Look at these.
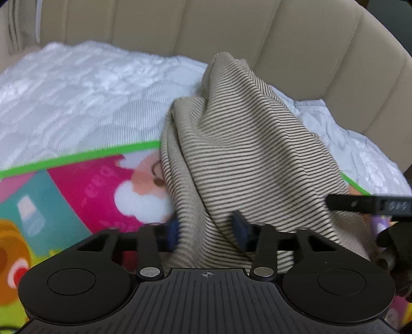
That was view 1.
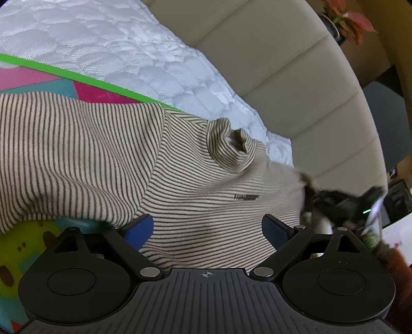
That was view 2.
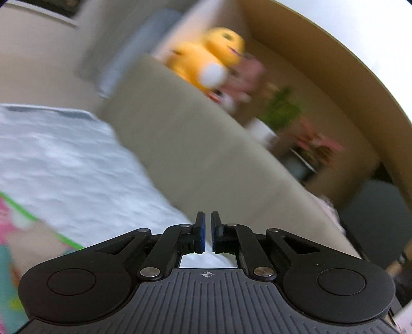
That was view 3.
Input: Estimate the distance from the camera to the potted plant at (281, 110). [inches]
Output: 30.7
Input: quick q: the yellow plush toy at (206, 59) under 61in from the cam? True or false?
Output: True.
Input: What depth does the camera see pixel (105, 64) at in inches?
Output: 43.7
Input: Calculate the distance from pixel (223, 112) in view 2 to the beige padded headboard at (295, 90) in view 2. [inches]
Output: 9.0
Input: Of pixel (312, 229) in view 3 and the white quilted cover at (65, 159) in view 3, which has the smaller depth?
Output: white quilted cover at (65, 159) in view 3
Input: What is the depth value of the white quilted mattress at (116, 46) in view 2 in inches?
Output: 8.3
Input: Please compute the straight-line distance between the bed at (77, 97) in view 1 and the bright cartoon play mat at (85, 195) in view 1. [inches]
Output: 6.9
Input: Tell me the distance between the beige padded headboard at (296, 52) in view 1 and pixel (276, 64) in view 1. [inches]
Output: 2.2
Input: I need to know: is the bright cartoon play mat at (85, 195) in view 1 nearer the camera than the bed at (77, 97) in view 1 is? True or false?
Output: True.
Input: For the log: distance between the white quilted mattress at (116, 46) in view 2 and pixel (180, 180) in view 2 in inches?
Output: 8.5
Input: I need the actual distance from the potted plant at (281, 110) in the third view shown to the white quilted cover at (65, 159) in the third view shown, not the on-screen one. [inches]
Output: 32.4
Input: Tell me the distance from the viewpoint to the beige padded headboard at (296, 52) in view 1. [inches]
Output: 12.5
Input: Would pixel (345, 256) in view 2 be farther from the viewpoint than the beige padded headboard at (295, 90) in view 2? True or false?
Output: False.
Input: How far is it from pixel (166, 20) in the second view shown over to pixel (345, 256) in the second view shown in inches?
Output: 21.1
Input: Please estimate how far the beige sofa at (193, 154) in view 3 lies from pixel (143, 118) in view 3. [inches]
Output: 8.7
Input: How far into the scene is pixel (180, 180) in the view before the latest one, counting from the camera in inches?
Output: 6.5
